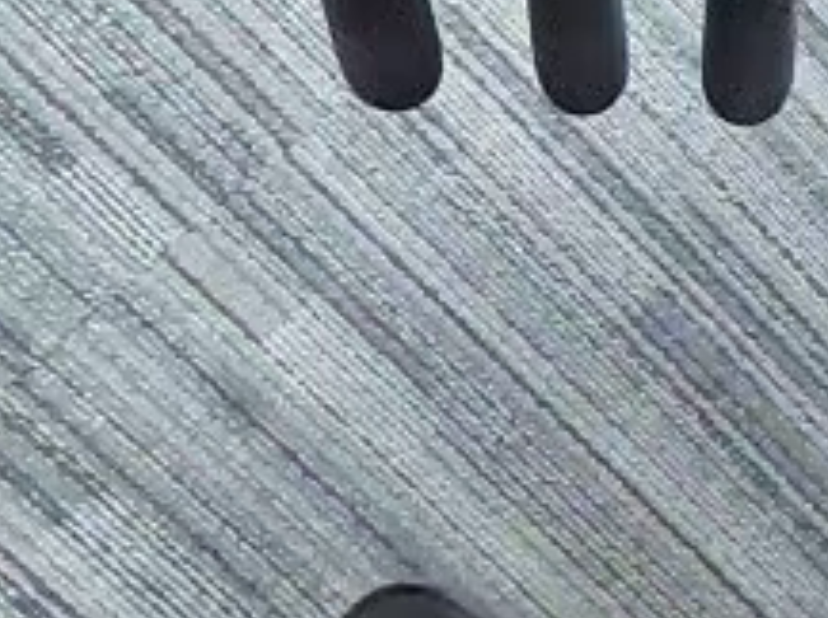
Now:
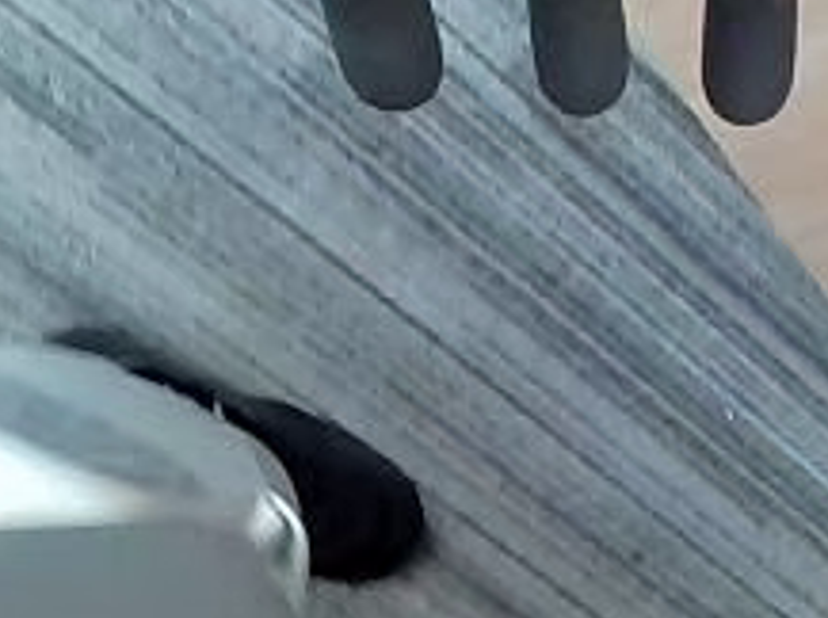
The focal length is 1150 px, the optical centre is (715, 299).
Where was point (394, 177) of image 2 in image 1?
[728, 424]
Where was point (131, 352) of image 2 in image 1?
[448, 617]
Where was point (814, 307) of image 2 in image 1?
out of view
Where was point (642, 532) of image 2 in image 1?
out of view
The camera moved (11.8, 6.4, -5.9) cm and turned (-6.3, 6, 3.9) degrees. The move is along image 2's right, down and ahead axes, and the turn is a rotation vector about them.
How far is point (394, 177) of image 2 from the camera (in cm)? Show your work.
In image 1: (728, 424)
Lens distortion: small
Without the rotation = (728, 424) rotated by (6.3, -6, -3.9) degrees = (612, 300)
Parallax in x = 612 - 394 = 218 px
Pixels from centre = 612 - 715 = -103 px
Depth = (focal length × move right - pixels from centre × move ahead) / parallax = (1150 × 11.8 - (-103) × (-5.9)) / 218 = (13570 - 607.7) / 218 = 12962.3 / 218 = 59.5 cm
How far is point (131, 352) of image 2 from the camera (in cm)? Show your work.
In image 1: (448, 617)
Lens distortion: small
Without the rotation = (448, 617) rotated by (6.3, -6, -3.9) degrees = (344, 513)
Parallax in x = 344 - 131 = 213 px
Pixels from centre = 344 - 715 = -371 px
Depth = (focal length × move right - pixels from centre × move ahead) / parallax = (1150 × 11.8 - (-371) × (-5.9)) / 213 = (13570 - 2188.9) / 213 = 11381.1 / 213 = 53.4 cm
